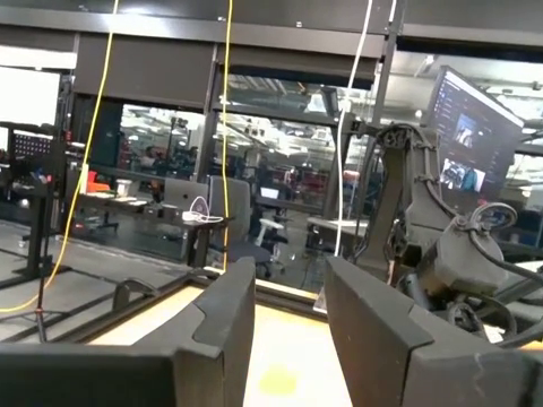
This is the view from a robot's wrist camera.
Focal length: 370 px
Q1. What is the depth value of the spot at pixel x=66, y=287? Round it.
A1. approx. 251 cm

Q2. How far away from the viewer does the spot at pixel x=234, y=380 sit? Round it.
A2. approx. 7 cm

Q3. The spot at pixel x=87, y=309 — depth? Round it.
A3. approx. 227 cm

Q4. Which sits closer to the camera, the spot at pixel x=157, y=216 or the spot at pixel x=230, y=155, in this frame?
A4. the spot at pixel x=157, y=216

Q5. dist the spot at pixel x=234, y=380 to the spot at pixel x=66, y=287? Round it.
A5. approx. 290 cm

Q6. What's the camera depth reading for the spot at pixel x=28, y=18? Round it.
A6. approx. 325 cm

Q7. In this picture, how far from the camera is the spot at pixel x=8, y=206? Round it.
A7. approx. 345 cm

